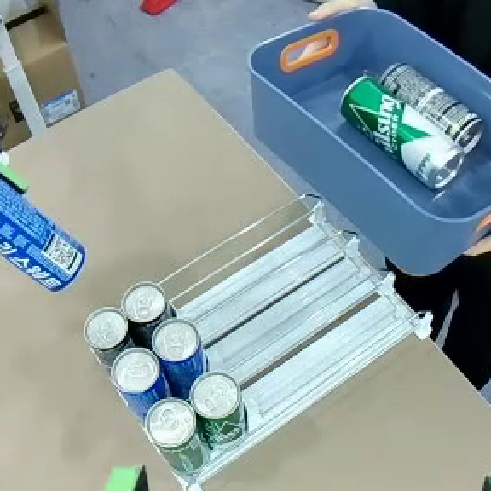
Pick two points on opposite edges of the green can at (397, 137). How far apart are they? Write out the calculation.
Real size ≈ 5.0 cm
Endpoints: (386, 151), (417, 112)
Size in pixels = √((417 − 386)² + (151 − 112)²) = 50 px
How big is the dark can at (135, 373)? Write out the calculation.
Real size ≈ 6.4 cm
Endpoints: (122, 352), (155, 402)
Size in pixels = √((155 − 122)² + (402 − 352)²) = 60 px
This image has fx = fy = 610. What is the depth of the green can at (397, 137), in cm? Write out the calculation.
Distance = focal length × real size ÷ size in pixels = 610 × 5.0 ÷ 50 = 61.0 cm
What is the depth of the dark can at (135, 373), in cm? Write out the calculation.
Distance = focal length × real size ÷ size in pixels = 610 × 6.4 ÷ 60 = 65.1 cm
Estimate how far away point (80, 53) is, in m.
2.341
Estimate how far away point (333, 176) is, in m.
0.564
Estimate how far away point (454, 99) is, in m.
0.591
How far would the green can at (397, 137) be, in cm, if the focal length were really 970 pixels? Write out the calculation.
Distance = focal length × real size ÷ size in pixels = 970 × 5.0 ÷ 50 = 97.0 cm
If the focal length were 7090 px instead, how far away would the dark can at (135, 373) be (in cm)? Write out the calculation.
Distance = focal length × real size ÷ size in pixels = 7090 × 6.4 ÷ 60 = 756.3 cm
